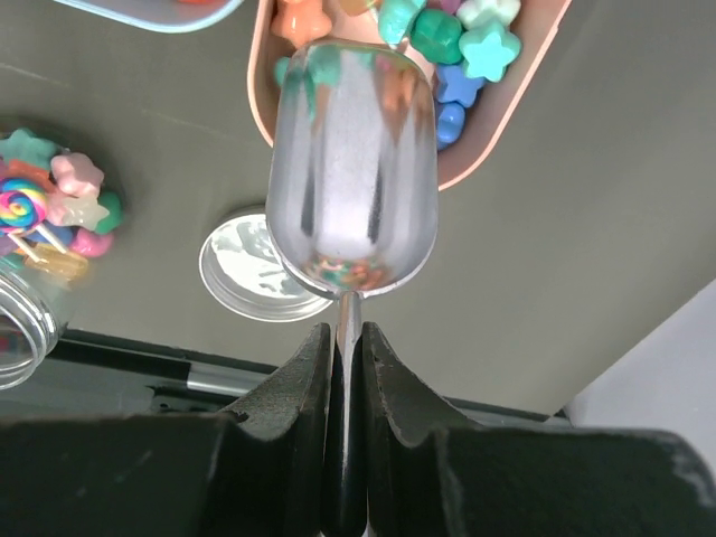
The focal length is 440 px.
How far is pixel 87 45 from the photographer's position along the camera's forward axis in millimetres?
189

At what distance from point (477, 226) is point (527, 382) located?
18.2 centimetres

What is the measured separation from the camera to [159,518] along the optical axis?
0.097ft

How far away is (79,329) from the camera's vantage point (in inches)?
12.31

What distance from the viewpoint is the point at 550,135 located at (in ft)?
0.740

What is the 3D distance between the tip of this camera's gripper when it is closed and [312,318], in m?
0.164

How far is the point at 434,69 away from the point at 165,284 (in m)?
0.209

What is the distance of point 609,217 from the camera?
262 millimetres

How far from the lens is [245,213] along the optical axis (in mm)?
246

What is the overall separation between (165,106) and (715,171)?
29.6cm

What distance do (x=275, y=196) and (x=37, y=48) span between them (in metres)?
0.146

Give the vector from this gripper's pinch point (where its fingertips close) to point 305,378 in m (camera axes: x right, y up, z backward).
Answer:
(-0.008, -0.003, 0.054)

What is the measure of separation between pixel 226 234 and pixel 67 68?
10.6cm

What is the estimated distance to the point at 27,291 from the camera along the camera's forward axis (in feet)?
0.552

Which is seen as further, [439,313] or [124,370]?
[124,370]

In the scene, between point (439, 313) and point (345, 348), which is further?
point (439, 313)

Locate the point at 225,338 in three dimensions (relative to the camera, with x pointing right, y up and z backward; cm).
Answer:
(-9.8, -4.9, -32.4)

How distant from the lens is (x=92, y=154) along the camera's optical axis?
0.224 metres

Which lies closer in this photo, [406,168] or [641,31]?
[406,168]

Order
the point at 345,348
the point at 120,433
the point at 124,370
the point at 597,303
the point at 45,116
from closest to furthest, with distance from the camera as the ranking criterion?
1. the point at 120,433
2. the point at 345,348
3. the point at 45,116
4. the point at 597,303
5. the point at 124,370

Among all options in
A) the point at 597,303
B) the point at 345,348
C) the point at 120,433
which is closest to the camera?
the point at 120,433

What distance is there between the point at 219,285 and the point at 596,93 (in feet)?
0.771

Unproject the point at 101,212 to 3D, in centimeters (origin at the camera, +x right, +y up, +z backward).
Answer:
(-13.1, 3.1, -22.1)

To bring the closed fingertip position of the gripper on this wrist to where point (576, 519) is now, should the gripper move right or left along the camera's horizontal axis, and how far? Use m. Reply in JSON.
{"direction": "right", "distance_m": 0.019}

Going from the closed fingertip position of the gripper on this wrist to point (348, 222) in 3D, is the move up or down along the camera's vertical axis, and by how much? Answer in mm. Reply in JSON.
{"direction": "up", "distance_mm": 35}

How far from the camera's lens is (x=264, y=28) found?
15.4 cm

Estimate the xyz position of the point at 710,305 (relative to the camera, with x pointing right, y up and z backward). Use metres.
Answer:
(0.256, -0.024, -0.314)
